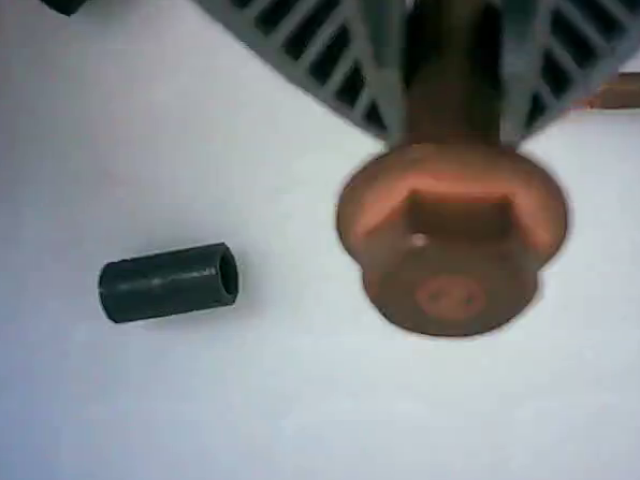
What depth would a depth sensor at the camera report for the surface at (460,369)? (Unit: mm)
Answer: about 287 millimeters
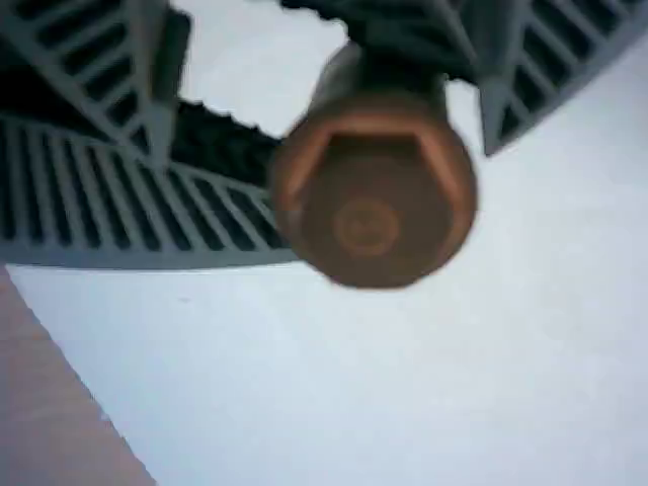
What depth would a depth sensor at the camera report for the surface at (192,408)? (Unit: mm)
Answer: about 205 millimeters
